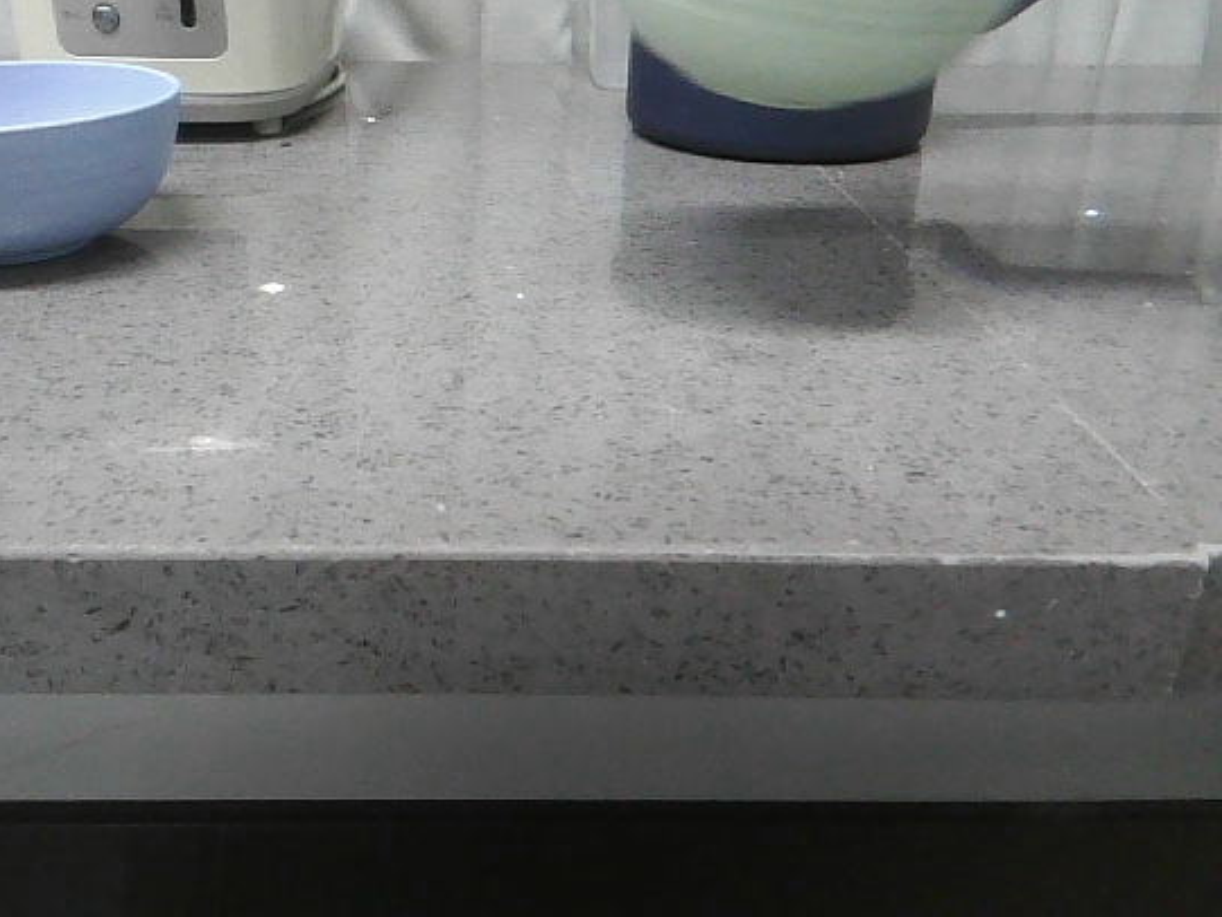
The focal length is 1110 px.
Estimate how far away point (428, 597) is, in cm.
24.8
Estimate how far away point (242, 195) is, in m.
0.586
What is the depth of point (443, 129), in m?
0.892
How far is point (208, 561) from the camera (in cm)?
24.4
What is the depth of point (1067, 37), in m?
0.849
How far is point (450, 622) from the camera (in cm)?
25.0
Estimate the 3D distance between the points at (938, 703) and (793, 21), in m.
0.185
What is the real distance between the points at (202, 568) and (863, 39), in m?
0.220
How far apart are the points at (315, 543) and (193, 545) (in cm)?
2.7
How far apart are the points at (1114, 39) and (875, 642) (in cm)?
74.7
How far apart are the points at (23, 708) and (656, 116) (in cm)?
41.3
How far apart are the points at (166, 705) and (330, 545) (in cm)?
7.8
